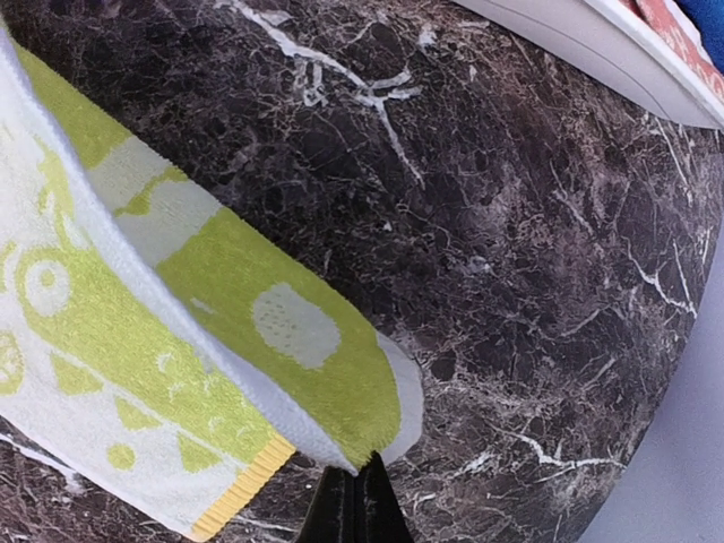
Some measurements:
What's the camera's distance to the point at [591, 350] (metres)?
0.234
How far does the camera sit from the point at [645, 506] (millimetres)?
286
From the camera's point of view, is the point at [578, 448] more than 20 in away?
no
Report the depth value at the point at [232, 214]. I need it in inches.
5.6
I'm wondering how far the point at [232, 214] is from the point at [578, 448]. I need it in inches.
11.7
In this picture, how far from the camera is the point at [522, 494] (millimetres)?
235
